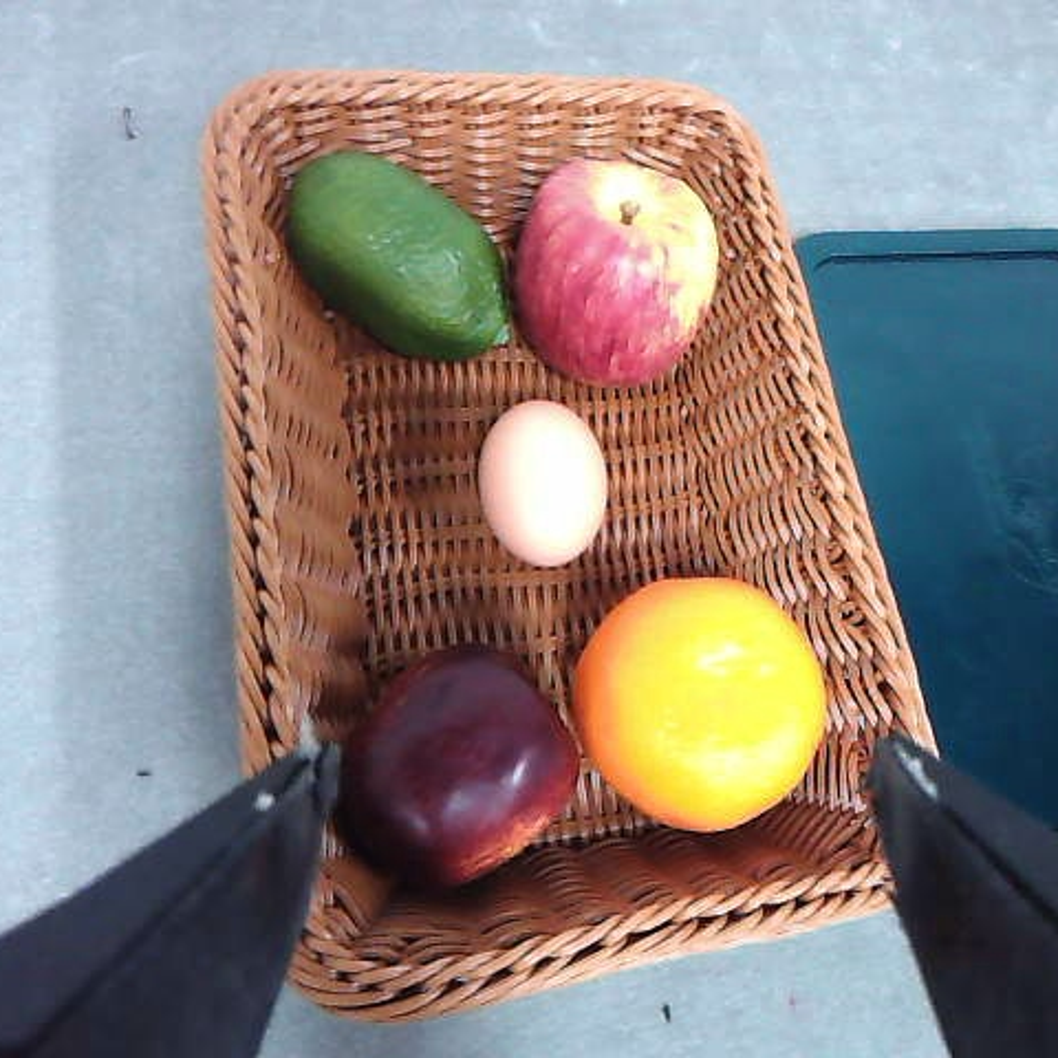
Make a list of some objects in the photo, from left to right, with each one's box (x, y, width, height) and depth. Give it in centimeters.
- brown wicker basket: [203, 71, 727, 950]; 34.3 cm
- green avocado: [289, 152, 222, 209]; 32.7 cm
- red apple: [339, 646, 241, 240]; 26.7 cm
- brown egg: [478, 401, 130, 165]; 32.3 cm
- red apple: [514, 159, 205, 227]; 32.2 cm
- orange fruit: [573, 577, 254, 254]; 28.5 cm

